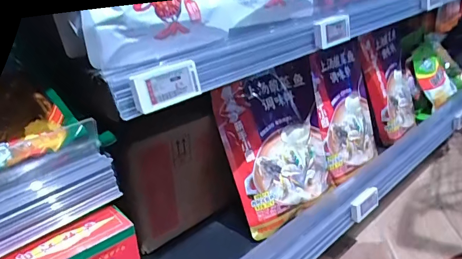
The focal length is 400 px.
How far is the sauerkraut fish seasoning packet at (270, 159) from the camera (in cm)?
61.5
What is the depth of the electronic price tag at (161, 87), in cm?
38.6
